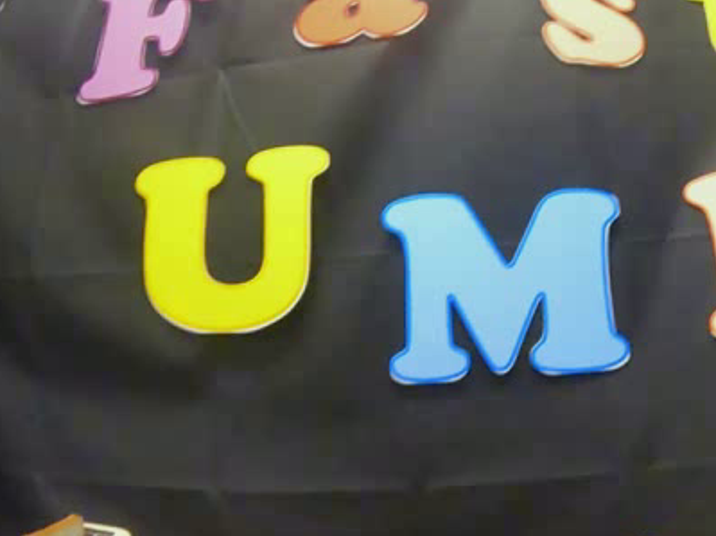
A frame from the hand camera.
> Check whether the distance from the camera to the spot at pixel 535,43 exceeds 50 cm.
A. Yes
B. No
A
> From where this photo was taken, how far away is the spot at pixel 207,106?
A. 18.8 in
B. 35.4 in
B
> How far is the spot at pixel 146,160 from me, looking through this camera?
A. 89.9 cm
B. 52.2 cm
A
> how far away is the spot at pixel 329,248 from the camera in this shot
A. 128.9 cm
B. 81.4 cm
B
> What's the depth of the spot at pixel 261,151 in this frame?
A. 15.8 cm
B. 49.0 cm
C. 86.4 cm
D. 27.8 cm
C
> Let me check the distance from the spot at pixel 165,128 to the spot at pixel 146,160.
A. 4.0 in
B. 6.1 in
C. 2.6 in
C
